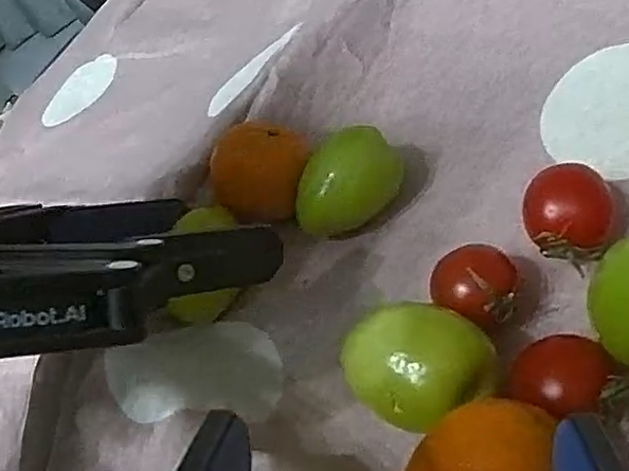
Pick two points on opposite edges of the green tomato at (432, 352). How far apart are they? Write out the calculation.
True span: about 4.0 cm
Endpoints: (356, 395), (478, 327)
Apparent span = sqrt((478 - 356)^2 + (395 - 327)^2) = 140 px
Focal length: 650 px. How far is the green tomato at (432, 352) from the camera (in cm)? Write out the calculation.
Depth = focal length * true span / apparent span = 650 * 4.0 / 140 = 18.6 cm
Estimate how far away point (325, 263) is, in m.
0.251
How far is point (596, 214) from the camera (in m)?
0.194
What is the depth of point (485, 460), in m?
0.139
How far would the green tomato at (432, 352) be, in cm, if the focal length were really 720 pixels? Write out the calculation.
Depth = focal length * true span / apparent span = 720 * 4.0 / 140 = 20.6 cm
